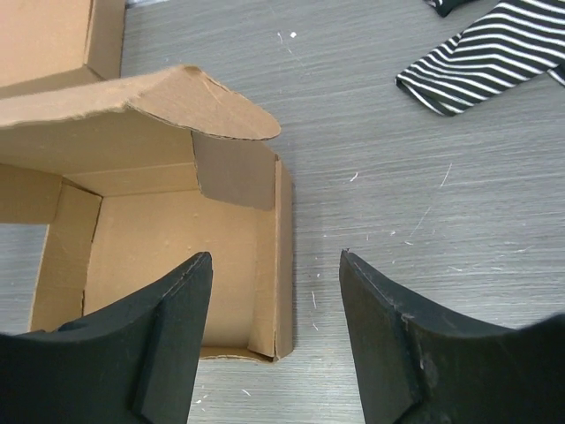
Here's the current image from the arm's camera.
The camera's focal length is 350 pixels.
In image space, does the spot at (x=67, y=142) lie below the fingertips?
no
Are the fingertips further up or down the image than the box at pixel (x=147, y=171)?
down
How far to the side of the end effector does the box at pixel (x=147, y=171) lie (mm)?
left 130
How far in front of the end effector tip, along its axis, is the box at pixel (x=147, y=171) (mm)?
178
